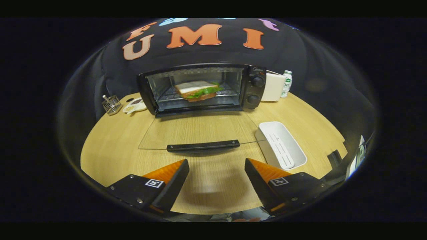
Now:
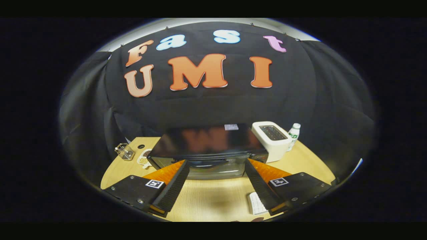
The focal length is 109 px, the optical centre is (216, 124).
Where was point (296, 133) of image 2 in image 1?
[289, 77]
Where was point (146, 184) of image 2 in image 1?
on the gripper
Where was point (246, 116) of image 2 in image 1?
hidden
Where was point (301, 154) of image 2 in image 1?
[296, 100]
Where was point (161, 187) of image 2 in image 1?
on the gripper
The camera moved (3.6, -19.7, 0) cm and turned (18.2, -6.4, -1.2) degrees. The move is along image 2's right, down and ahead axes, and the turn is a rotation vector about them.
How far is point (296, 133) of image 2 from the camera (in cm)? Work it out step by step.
Match in image 1: (289, 77)
Lens distortion: too large to triangulate
Estimated depth ≈ 46.5 cm
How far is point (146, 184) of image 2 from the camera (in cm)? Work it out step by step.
Match in image 1: it moves with the camera, so can't triangulate
Estimated depth ≈ 6.7 cm
